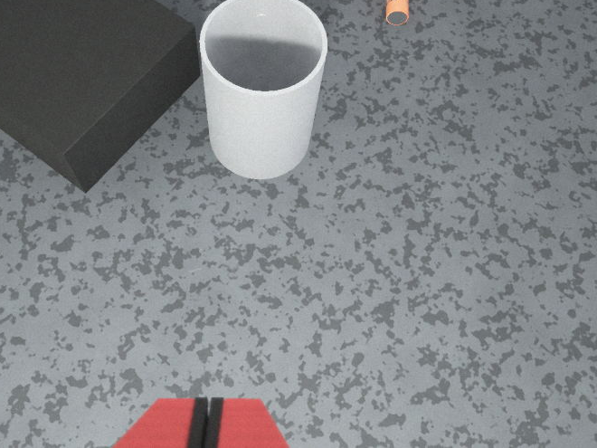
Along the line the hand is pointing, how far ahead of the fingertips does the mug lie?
14.6 in.
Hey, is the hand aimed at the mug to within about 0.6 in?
No.
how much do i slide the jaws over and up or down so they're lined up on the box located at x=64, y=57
5.1 in left; 1.2 in up.
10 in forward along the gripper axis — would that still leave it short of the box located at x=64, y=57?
Yes.
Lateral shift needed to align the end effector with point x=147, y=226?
3.0 in left.
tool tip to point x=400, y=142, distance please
15.6 in.
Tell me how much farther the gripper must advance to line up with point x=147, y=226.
12.8 in.
